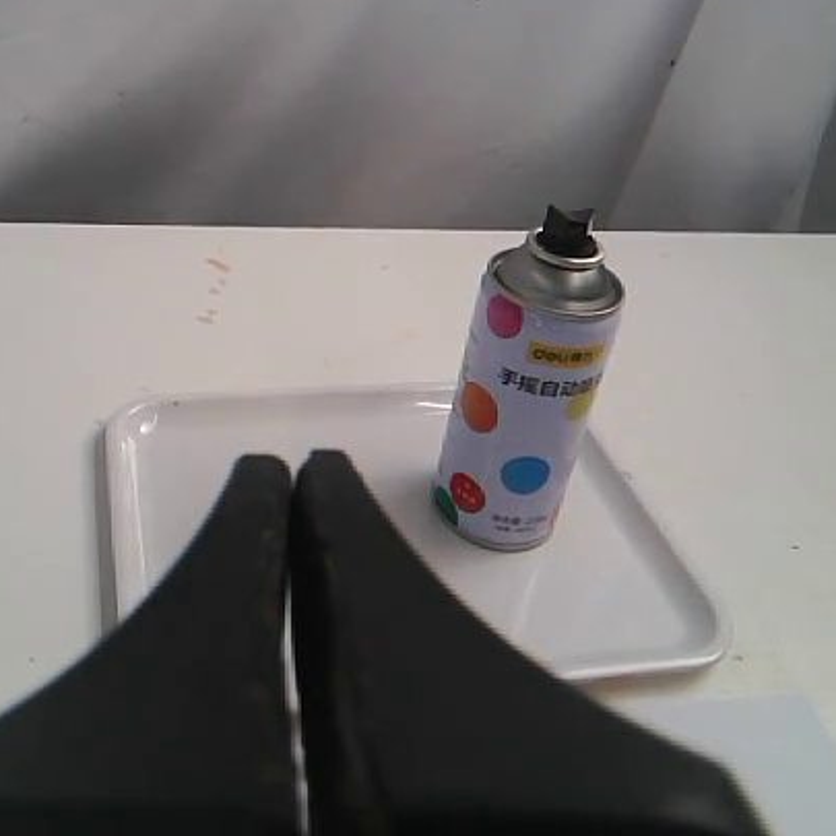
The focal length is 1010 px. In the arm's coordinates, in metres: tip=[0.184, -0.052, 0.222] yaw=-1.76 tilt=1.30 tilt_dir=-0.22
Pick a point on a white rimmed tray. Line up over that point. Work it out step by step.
White rimmed tray: at (605, 603)
Going straight down, the gripper lands: below the picture
Gap right in the picture ≈ 0.176 m
Gap up in the picture ≈ 0.214 m
Picture right, in the arm's axes = (cos(yaw), sin(yaw)) = (cos(-1.76), sin(-1.76)) = (-0.188, -0.982)
Picture up, in the arm's axes = (-sin(yaw), cos(yaw)) = (0.982, -0.188)
Move = gap right × picture right + gap up × picture up = 0.176 × (-0.188, -0.982) + 0.214 × (0.982, -0.188) = (0.177, -0.213) m
Goal = tip + move = (0.184, -0.052) + (0.177, -0.213) = (0.361, -0.265) m
Length of the move = √(0.177² + (-0.213)²) = 0.277 m
Lined up already (within 0.02 m)? 0.277 ≥ 0.02, so no
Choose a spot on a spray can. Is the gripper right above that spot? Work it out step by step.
Spray can: at (545, 318)
Going straight down, the gripper lands: below the picture
Gap right in the picture ≈ 0.125 m
Gap up in the picture ≈ 0.259 m
Picture right, in the arm's axes = (cos(yaw), sin(yaw)) = (cos(-1.76), sin(-1.76)) = (-0.188, -0.982)
Picture up, in the arm's axes = (-sin(yaw), cos(yaw)) = (0.982, -0.188)
Move = gap right × picture right + gap up × picture up = 0.125 × (-0.188, -0.982) + 0.259 × (0.982, -0.188) = (0.231, -0.171) m
Goal = tip + move = (0.184, -0.052) + (0.231, -0.171) = (0.415, -0.223) m
Length of the move = √(0.231² + (-0.171)²) = 0.287 m
Lined up (within 0.02 m)? 0.287 ≥ 0.02, so no
